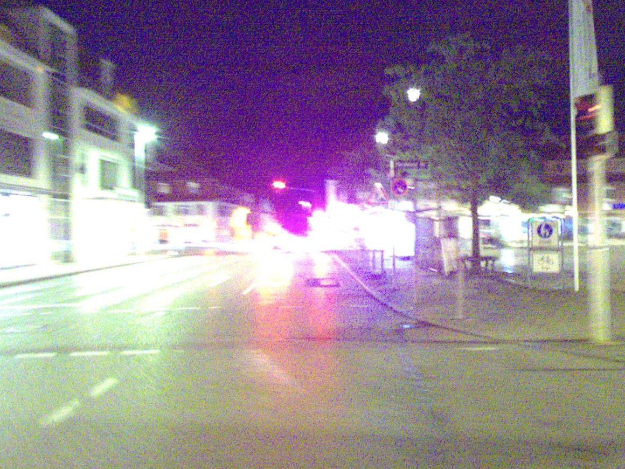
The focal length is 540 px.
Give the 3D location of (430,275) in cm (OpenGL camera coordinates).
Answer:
(348, -117, -1586)

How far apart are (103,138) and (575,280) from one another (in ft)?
104

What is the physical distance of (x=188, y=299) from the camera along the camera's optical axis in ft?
40.8

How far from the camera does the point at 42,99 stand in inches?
1122

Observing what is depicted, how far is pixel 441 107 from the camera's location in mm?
14049

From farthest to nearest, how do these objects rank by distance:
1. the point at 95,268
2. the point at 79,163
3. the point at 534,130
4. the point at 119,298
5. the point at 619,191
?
1. the point at 619,191
2. the point at 79,163
3. the point at 95,268
4. the point at 534,130
5. the point at 119,298

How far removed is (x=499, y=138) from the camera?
14340 millimetres

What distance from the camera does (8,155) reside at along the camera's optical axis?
25768 millimetres

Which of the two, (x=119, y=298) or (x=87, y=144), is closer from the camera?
(x=119, y=298)

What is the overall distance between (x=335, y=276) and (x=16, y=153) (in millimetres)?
18366

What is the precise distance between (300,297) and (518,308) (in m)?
4.76

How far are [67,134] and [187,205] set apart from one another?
3920cm

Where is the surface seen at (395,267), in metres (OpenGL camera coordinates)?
(3.15, -1.20, -20.39)

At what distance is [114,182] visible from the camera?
126ft

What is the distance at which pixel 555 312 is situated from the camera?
8.82 metres

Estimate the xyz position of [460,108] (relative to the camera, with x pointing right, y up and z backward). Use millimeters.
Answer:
(4414, 3633, -15878)

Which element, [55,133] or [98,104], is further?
[98,104]

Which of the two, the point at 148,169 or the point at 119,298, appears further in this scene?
the point at 148,169

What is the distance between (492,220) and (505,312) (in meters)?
46.9

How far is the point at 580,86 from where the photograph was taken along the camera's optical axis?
11.8m

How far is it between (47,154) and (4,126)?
373 cm

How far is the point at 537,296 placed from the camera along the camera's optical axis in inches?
419

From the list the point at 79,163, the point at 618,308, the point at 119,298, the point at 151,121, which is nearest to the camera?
the point at 618,308
